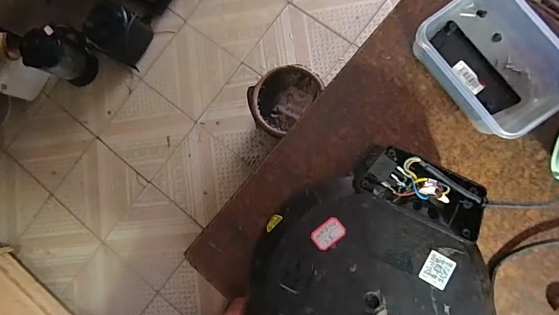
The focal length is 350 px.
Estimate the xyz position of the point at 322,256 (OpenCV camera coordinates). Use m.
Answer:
(0.048, 0.113, 0.410)

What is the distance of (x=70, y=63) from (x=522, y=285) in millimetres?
1285

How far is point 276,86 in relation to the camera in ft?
3.59

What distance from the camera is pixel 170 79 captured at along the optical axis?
1232mm

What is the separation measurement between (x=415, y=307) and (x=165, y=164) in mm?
995

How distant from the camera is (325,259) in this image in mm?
410

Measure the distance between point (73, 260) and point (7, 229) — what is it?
252mm

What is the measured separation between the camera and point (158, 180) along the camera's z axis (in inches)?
47.60

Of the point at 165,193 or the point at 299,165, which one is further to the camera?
the point at 165,193

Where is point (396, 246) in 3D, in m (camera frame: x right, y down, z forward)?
(0.129, 0.099, 0.409)

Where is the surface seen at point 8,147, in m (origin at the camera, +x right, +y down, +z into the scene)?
(-0.949, -0.033, 1.116)

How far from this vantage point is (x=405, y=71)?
0.50 m

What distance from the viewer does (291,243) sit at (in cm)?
40.6

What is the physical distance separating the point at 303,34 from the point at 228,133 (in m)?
0.45

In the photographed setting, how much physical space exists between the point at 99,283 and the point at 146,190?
0.36 metres

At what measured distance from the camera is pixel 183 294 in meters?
1.20

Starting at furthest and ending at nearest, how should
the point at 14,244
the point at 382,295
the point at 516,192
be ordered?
the point at 14,244 > the point at 516,192 > the point at 382,295

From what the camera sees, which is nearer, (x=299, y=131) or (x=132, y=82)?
(x=299, y=131)

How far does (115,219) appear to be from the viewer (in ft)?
3.89

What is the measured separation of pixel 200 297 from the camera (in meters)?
1.20

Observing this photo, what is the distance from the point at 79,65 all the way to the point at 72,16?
0.578ft

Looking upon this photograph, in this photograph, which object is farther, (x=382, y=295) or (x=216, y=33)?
(x=216, y=33)

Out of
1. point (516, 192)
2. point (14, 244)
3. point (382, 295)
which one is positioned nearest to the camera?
point (382, 295)
